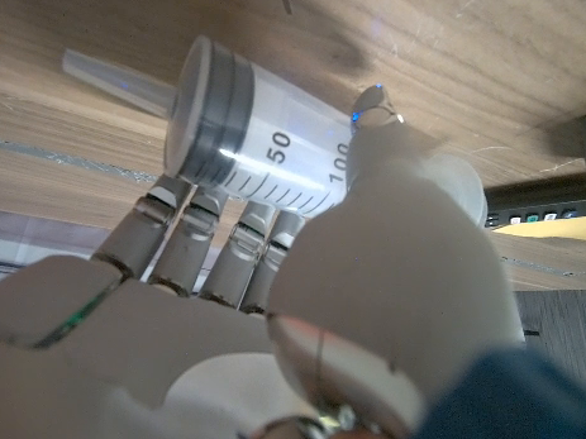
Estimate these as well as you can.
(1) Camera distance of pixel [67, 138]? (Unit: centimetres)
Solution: 18.8
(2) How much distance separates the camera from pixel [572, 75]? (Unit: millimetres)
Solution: 142
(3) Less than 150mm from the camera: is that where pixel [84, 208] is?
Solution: No.
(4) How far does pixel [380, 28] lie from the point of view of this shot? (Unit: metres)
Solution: 0.118
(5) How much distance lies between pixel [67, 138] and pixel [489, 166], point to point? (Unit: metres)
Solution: 0.298
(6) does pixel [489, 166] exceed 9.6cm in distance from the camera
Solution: Yes.
